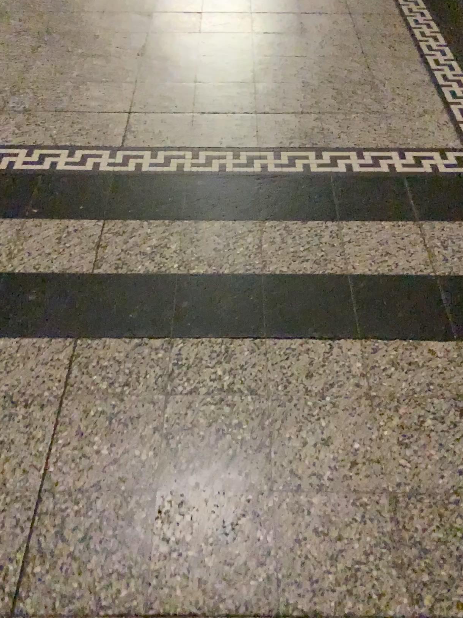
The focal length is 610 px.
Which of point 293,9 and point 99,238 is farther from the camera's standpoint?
point 293,9

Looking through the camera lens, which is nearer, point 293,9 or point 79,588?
point 79,588

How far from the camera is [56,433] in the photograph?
1129 mm

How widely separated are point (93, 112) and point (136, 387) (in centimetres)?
111

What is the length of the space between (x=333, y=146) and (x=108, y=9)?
1342 millimetres

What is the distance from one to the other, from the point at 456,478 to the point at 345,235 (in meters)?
0.68

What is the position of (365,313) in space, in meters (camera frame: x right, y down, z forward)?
(0.30, 0.01, 1.34)

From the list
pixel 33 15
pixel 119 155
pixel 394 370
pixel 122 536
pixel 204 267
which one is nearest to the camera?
pixel 122 536

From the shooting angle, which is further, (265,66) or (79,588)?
(265,66)

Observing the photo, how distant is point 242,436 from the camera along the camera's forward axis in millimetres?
1127

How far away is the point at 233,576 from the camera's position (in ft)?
3.12

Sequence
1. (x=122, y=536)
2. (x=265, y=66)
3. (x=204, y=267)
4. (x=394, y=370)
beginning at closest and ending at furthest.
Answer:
(x=122, y=536) < (x=394, y=370) < (x=204, y=267) < (x=265, y=66)

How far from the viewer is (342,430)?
1135mm

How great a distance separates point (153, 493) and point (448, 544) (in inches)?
19.5

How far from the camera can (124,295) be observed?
1376 mm

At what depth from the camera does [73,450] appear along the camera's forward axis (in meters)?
1.10

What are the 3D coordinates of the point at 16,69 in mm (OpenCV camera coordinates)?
(-764, -849, 2161)

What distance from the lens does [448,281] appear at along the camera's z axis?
1.42 metres

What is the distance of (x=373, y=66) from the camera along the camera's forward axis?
2189mm

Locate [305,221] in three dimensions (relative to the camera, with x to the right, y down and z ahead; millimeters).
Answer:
(191, -226, 1570)

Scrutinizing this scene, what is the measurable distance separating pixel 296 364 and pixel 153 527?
43 centimetres

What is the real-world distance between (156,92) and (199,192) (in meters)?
0.60

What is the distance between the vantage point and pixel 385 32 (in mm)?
2400
